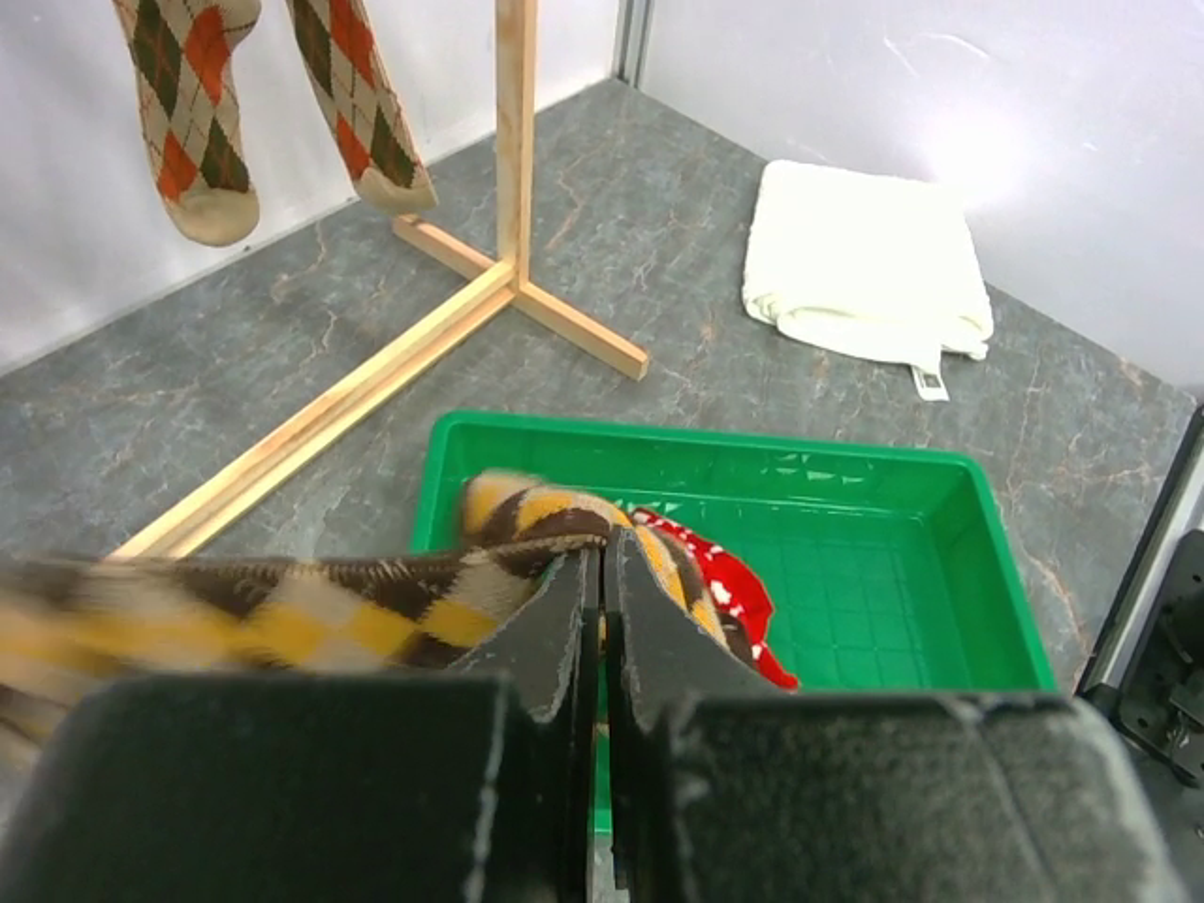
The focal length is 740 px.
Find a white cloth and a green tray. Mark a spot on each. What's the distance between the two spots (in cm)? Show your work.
White cloth: at (858, 264), depth ≈ 65.7 cm
Green tray: at (875, 546), depth ≈ 52.5 cm
Difference in the image plane ≈ 23.8 cm
Depth difference = 65.7 − 52.5 = 13.2 cm
Total distance = √(difference in the image plane² + depth difference²) = √(23.8² + 13.2²) = 27.2 cm
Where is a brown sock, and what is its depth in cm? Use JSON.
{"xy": [335, 42], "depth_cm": 40.3}
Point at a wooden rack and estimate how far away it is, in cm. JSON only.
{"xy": [499, 283], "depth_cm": 59.1}
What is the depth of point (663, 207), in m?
0.734
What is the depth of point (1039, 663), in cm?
42.3
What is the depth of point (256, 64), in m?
0.566
